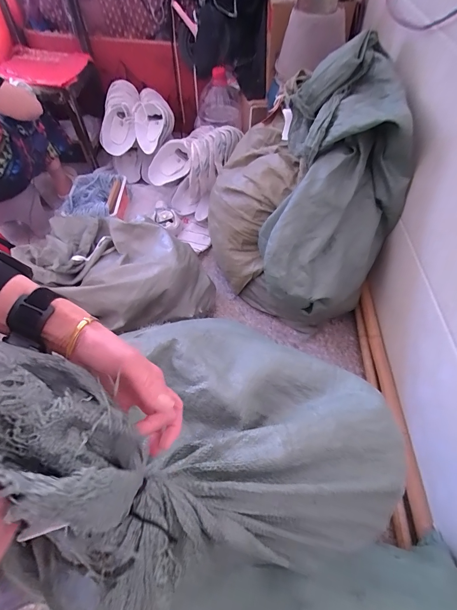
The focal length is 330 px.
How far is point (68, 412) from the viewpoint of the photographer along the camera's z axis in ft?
0.864

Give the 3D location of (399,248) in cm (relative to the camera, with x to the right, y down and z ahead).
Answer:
(56.8, -18.8, 108.2)

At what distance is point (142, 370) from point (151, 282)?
778 mm

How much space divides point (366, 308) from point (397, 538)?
27.64 inches

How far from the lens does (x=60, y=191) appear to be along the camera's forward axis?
5.554 ft

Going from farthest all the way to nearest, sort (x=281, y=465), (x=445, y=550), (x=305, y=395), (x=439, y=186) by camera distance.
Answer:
(x=439, y=186), (x=445, y=550), (x=305, y=395), (x=281, y=465)

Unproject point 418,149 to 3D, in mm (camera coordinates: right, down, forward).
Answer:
(530, -433, 908)

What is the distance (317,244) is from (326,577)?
2.671 ft

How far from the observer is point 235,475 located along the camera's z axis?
0.396 meters

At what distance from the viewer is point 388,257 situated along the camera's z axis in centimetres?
112.7

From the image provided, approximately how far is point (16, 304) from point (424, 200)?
1.091 metres

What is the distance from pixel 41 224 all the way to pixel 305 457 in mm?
1489

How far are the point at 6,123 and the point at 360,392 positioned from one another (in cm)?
151.6

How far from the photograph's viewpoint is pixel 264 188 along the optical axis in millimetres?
1089

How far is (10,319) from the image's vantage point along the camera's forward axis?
32.3cm

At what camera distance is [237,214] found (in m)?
1.192

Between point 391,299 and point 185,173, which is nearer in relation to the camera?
point 391,299

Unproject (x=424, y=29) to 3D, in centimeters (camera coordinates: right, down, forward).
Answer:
(58.7, -82.4, 97.3)

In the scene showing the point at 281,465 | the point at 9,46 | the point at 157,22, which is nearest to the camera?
the point at 281,465

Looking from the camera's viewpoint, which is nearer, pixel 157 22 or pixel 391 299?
pixel 391 299

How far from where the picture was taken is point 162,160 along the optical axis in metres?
1.491

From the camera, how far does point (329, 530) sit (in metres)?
0.453

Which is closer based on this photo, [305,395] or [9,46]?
[305,395]
